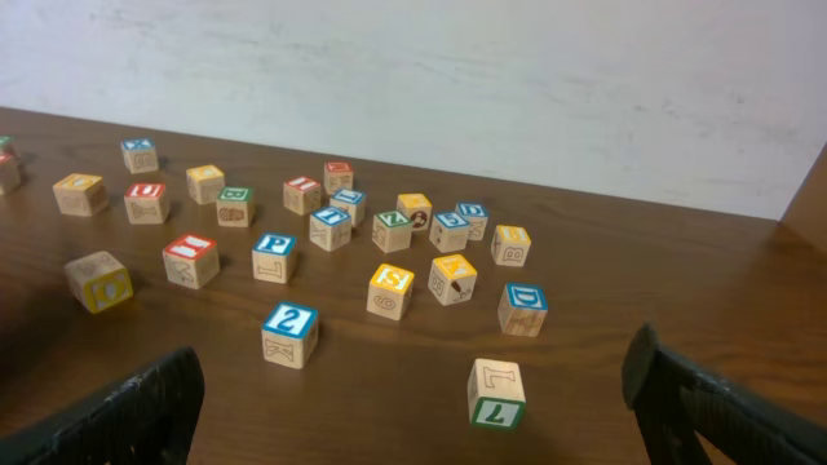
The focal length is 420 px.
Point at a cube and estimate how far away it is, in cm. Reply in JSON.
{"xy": [495, 380], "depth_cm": 26.7}
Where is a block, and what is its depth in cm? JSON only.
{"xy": [96, 271], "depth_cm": 30.0}
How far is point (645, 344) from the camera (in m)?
0.090
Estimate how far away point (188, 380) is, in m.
0.088
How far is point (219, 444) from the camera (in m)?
0.239
